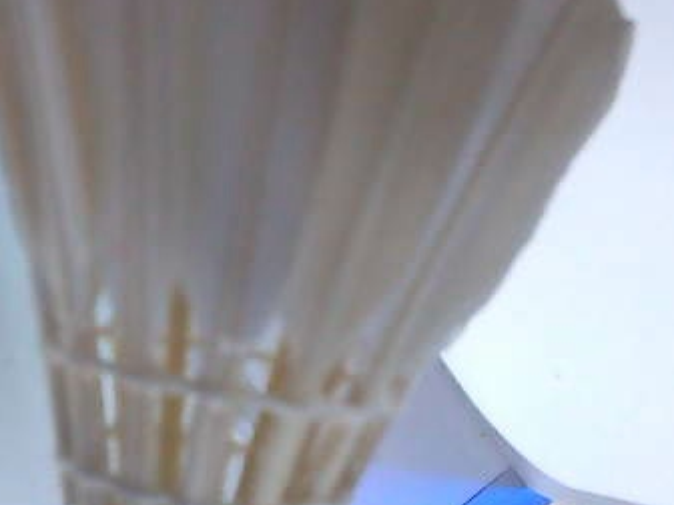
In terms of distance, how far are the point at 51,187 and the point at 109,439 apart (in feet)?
0.075

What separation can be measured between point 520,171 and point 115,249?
0.109 ft

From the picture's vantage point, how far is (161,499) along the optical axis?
76mm

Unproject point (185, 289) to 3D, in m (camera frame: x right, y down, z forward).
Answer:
(-0.012, 0.003, 0.070)

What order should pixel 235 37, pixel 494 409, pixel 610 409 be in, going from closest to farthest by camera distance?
pixel 235 37 < pixel 610 409 < pixel 494 409

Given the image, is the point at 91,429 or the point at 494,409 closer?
the point at 91,429

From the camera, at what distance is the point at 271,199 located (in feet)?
0.218

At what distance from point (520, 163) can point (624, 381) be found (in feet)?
0.813

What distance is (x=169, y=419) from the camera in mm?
74

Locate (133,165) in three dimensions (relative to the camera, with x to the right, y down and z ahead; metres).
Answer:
(-0.015, -0.006, 0.067)

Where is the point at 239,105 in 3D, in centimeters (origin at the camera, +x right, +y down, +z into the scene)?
(-0.7, -1.0, 6.4)

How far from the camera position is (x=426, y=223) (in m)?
0.071

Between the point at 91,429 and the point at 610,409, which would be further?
the point at 610,409

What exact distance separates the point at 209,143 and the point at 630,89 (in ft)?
0.523

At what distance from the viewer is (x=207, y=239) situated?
6.8cm

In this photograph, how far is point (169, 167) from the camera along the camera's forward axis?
6.6 centimetres

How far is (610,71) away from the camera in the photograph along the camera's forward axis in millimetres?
82

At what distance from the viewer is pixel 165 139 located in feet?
0.215

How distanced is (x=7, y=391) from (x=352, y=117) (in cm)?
63.3

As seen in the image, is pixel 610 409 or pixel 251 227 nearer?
pixel 251 227

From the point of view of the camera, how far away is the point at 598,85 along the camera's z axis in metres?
0.081

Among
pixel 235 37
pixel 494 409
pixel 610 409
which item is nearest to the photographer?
pixel 235 37

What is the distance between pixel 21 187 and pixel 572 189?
0.204 m
